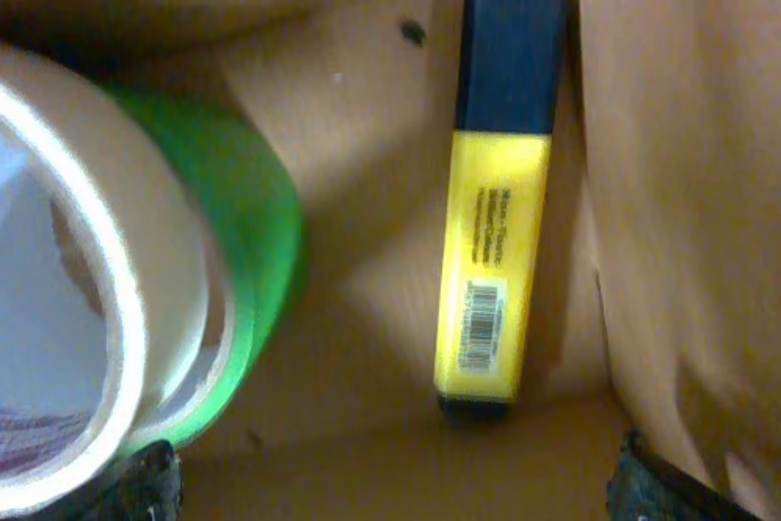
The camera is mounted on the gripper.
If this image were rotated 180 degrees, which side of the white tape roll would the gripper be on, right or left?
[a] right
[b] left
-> b
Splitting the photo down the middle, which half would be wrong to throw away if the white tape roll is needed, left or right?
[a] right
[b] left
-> b
